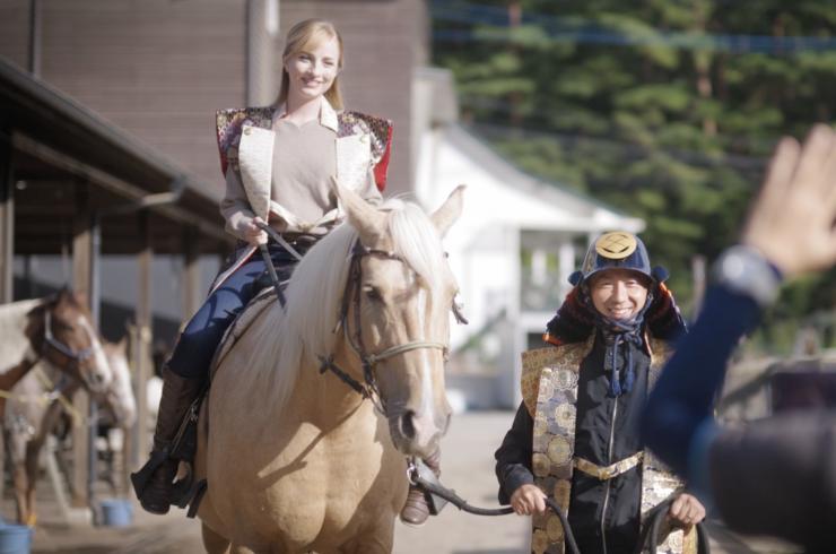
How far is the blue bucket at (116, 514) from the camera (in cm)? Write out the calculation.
Opposite edges: (99, 513), (133, 513)
Actual size: about 30.6 cm
Size in the image = 133 - 99 = 34 px
Focal length: about 1320 px
Depth = focal length * actual size / size in the image = 1320 * 30.6 / 34 = 1188.0 cm
